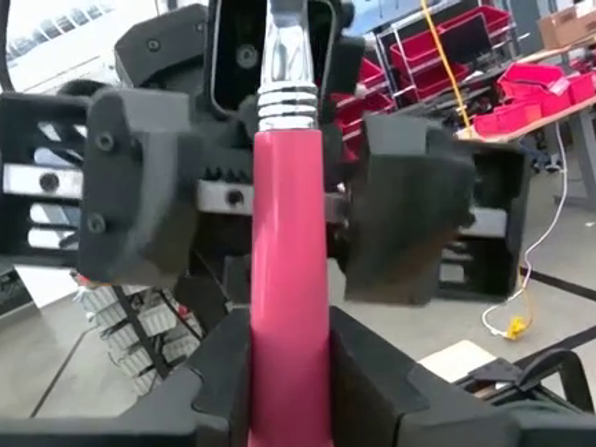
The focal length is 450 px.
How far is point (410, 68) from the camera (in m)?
4.633
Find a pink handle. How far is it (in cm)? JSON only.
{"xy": [289, 446], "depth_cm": 8.5}
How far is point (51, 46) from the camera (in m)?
4.083
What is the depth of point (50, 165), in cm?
14.6
